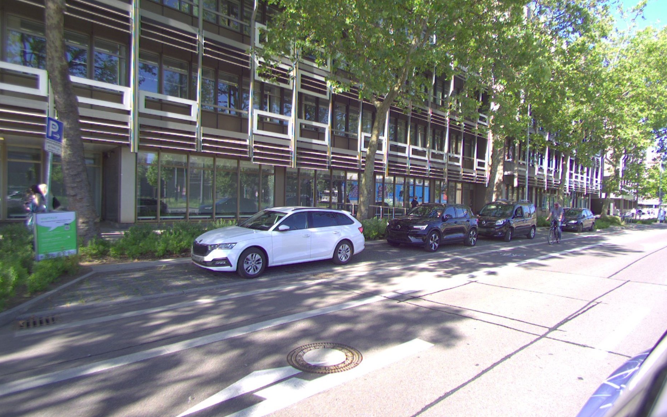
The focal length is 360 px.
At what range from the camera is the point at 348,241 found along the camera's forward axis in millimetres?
9414

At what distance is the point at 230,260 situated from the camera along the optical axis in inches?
287

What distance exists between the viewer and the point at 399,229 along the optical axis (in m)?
12.1

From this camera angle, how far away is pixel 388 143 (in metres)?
23.4

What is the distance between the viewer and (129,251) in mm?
8541

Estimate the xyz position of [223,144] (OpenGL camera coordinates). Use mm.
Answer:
(-5034, 2842, -16210)

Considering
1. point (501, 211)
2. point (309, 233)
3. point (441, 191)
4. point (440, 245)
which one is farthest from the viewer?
point (441, 191)

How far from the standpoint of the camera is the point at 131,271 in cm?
764

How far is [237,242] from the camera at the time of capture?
731 centimetres

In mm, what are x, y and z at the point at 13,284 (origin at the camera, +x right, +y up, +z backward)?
(-5242, -1196, -5774)

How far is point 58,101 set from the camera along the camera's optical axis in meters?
8.12

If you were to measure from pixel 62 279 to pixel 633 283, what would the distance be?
11142 mm

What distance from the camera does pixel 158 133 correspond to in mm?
15086

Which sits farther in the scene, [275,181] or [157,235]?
[275,181]

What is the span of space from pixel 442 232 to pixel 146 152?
12.8 m

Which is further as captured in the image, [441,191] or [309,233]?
[441,191]

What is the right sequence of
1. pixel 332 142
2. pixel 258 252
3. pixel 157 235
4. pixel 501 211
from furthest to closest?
pixel 332 142
pixel 501 211
pixel 157 235
pixel 258 252

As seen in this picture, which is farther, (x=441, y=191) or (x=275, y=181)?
(x=441, y=191)

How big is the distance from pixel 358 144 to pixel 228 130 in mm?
8522

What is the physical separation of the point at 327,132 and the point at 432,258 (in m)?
11.4

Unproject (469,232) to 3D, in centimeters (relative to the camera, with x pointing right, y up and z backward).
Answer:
(516, -87, -1360)

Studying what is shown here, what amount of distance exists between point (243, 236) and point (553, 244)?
42.3 feet

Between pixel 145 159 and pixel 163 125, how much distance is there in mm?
3199
